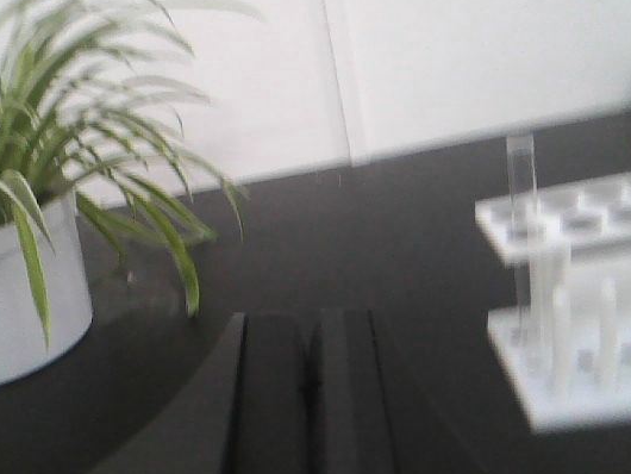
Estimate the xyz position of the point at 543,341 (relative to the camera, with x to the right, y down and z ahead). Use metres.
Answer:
(0.146, 0.066, 0.384)

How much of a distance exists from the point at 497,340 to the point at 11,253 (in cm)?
36.4

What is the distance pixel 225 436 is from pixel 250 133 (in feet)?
2.625

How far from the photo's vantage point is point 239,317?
0.113 meters

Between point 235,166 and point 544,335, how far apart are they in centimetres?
58.2

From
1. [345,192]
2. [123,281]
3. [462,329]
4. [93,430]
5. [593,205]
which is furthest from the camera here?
[345,192]

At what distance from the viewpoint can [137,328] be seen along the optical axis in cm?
52.6

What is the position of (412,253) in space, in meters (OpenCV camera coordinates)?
(0.093, 0.015, 0.567)

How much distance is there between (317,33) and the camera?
2.626 ft

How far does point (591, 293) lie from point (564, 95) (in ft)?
1.908

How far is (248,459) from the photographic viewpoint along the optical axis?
81 mm

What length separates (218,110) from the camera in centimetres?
83.7

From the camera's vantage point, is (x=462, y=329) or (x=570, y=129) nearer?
(x=462, y=329)

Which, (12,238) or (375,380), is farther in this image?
(12,238)

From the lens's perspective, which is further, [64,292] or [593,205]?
[64,292]

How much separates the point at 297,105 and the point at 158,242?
0.296 meters

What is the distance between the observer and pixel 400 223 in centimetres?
63.5

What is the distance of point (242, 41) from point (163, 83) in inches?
5.02

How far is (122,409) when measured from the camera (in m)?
0.422

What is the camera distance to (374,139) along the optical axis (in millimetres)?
865

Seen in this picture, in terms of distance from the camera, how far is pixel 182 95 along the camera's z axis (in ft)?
2.714

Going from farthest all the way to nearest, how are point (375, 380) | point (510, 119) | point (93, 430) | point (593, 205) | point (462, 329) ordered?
point (510, 119) > point (462, 329) > point (93, 430) > point (593, 205) > point (375, 380)

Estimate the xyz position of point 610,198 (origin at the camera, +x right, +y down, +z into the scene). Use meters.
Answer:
(0.188, -0.025, 0.380)
